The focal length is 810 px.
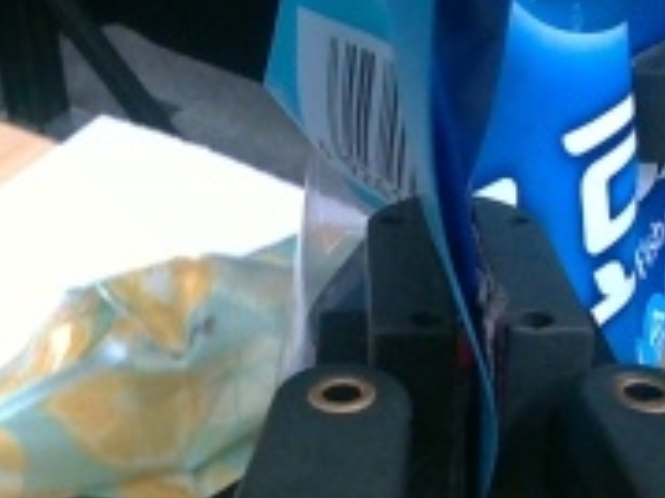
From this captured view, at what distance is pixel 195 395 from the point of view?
0.923ft

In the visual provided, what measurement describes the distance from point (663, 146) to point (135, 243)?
0.277m

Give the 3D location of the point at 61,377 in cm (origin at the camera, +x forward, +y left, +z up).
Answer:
(26.1, 8.6, -4.1)

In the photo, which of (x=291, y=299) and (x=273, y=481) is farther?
(x=291, y=299)

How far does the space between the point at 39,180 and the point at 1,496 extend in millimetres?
206

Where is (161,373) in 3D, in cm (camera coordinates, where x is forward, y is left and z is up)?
(27.0, 5.6, -4.1)

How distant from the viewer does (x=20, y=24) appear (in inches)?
52.51

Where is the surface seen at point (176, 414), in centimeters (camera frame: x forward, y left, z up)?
(27.8, 5.3, -5.6)

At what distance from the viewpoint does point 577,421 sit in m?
0.073

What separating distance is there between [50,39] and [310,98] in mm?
1359

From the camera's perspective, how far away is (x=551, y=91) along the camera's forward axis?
11.0 cm

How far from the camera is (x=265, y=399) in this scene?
286mm

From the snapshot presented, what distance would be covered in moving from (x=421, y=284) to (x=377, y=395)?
0.066 ft

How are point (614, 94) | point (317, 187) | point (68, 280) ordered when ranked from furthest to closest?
point (68, 280), point (317, 187), point (614, 94)

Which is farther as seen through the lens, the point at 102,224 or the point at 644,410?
the point at 102,224

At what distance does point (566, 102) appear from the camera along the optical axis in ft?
0.370

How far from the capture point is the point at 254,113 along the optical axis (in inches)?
59.35

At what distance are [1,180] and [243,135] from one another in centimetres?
103.1

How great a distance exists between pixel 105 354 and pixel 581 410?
0.697 ft

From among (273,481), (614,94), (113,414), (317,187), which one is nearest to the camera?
(273,481)

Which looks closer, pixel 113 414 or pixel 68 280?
pixel 113 414

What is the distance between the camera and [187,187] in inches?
16.34

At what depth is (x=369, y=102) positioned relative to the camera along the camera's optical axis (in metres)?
0.135
